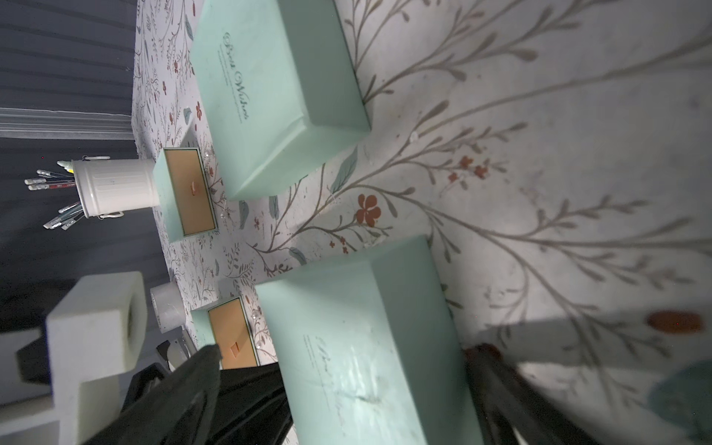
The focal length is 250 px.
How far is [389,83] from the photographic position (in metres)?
0.10

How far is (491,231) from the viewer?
8.4cm

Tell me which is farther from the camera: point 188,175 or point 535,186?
point 188,175

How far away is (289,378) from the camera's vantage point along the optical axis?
12.2 centimetres

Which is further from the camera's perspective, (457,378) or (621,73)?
(457,378)

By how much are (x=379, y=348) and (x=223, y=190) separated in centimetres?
23.3

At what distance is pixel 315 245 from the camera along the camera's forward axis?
15.9cm

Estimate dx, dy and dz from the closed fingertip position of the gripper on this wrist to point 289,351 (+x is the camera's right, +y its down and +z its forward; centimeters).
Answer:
(-2.6, 0.7, 2.0)

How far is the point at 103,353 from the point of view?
0.243ft

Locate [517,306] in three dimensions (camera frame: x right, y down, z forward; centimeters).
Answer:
(5.7, 2.7, 8.2)

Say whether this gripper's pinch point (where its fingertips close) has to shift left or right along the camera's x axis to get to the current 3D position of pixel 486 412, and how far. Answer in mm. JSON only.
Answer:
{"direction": "right", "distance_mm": 47}

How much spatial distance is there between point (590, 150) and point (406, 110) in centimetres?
5.7

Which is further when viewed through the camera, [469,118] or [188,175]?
[188,175]

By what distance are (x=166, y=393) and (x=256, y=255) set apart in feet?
0.52

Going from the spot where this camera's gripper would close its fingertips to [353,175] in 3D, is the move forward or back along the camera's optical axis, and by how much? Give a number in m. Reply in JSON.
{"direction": "forward", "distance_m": 0.030}

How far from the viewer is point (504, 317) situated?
86 millimetres

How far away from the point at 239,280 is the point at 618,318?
0.913 feet

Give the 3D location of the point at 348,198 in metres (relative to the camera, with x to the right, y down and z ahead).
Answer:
(0.001, -0.010, 0.130)

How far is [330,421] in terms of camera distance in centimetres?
10.3

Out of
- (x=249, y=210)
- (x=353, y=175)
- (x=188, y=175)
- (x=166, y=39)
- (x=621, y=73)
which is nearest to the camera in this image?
(x=621, y=73)

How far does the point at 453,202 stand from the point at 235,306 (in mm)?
255

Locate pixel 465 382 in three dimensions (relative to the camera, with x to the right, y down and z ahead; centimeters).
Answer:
(4.6, 5.8, 9.5)

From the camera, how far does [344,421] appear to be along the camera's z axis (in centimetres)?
9.6

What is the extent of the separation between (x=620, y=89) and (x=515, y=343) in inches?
2.89

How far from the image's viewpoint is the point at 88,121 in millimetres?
627

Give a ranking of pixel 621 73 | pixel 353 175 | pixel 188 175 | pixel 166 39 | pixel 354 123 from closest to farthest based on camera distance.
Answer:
pixel 621 73
pixel 354 123
pixel 353 175
pixel 188 175
pixel 166 39

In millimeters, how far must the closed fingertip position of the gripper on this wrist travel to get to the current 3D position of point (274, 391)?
70
